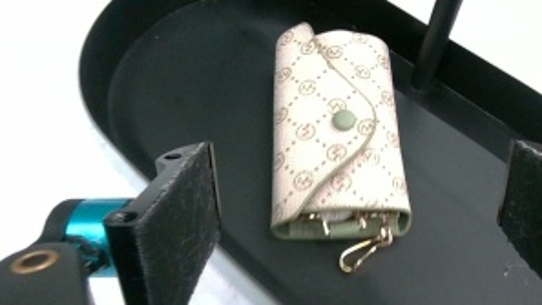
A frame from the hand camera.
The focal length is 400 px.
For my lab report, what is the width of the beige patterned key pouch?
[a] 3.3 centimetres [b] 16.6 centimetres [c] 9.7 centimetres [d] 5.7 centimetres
[d] 5.7 centimetres

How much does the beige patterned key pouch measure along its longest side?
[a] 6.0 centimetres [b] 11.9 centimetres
[b] 11.9 centimetres

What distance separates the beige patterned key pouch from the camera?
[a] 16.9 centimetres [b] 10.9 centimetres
[a] 16.9 centimetres

